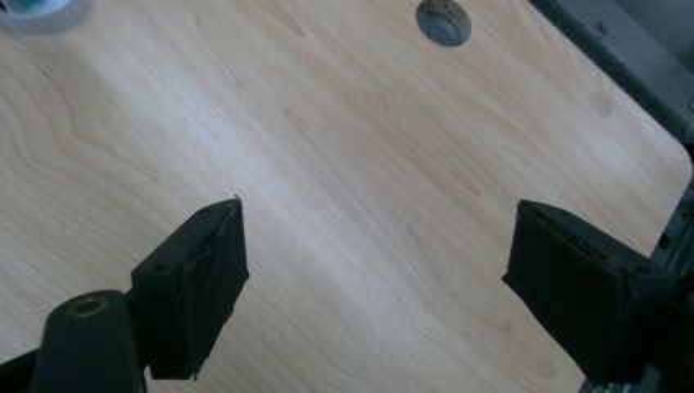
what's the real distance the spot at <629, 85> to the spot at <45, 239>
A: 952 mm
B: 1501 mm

B

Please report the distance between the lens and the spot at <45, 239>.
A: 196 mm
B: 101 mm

A

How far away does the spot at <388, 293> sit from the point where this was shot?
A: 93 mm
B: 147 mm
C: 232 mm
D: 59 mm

C

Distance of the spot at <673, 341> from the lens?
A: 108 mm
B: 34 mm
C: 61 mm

C

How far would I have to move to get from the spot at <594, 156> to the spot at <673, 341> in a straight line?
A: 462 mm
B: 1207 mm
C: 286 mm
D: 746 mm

C

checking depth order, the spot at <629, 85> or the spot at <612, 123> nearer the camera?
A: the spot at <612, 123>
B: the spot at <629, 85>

A

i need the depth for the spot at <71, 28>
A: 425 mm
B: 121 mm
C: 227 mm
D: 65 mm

C

